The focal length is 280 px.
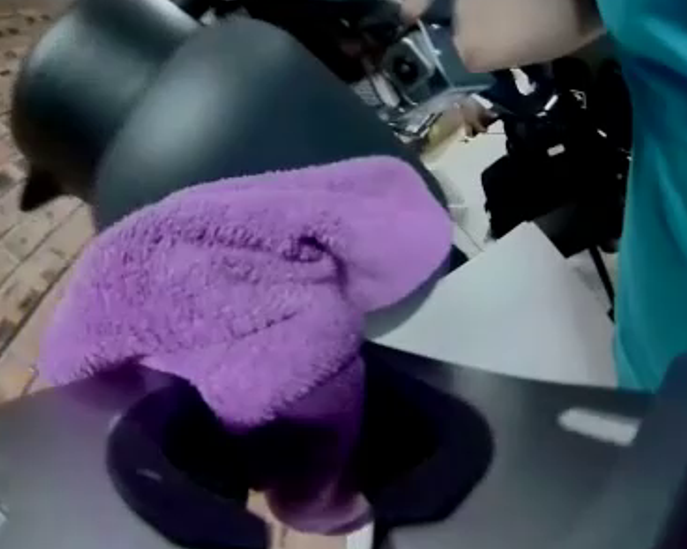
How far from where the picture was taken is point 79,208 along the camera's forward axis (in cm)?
38.6

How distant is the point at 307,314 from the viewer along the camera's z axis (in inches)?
2.75

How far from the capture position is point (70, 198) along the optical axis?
37.2 centimetres

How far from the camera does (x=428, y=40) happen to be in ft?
0.423

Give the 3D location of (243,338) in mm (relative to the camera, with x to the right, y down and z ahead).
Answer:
(-23, 16, 67)

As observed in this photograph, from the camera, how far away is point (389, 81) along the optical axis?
15.7 centimetres

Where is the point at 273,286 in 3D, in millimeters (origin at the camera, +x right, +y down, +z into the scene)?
(-16, 3, 67)

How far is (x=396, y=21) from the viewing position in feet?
0.432

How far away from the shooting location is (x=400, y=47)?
133 millimetres

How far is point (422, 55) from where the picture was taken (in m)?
0.133

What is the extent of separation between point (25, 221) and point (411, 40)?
1.974 ft

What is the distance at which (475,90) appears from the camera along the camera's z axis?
158 millimetres

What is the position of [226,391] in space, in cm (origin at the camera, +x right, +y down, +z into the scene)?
(-2.7, 3.0, 6.6)
